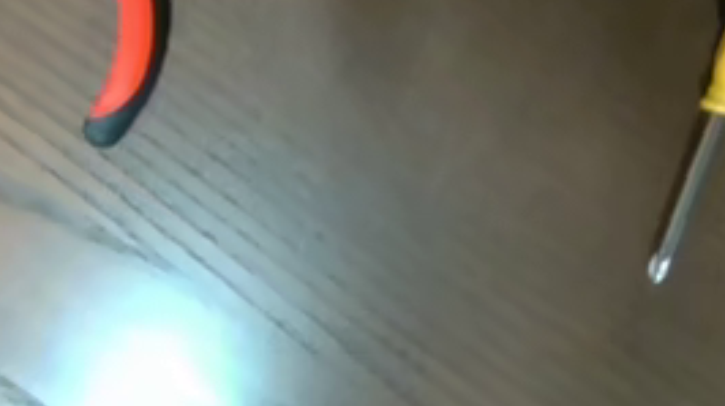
Query: How far is the point at [562, 388] from where the picture was taken, in mm? No need to be exact.
Result: approximately 279 mm
Query: Give me the depth of the point at [186, 42]. (Unit: mm) No need to be exact.
Result: approximately 264 mm
Query: How far is the point at [603, 69] from where the picture was taken, in mm? No need to be exact.
Result: approximately 266 mm
Query: Could you estimate how far the point at [652, 9] is from the camera, in mm? No need to be exact.
Result: approximately 264 mm
Query: Camera distance of the point at [456, 243], in mm? No need to be exact.
Result: approximately 272 mm
Query: Say the depth of the point at [91, 208]. (Unit: mm) No need to be exact.
Result: approximately 270 mm
Query: What's the depth to the point at [263, 132], in mm? No need to be exact.
Result: approximately 267 mm
